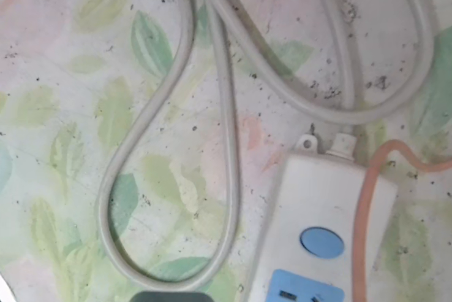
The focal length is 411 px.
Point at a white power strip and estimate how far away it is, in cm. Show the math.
Location: (313, 201)
Opposite edges: (255, 260), (350, 284)
Span in pixels = sqrt((350 - 255)**2 + (284 - 260)**2) = 98 px
Physical span ~ 4.5 cm
Depth = focal length * physical span / span in pixels = 411 * 4.5 / 98 = 18.9 cm
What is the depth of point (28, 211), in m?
0.248
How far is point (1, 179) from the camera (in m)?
0.249
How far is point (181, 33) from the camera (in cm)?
21.7
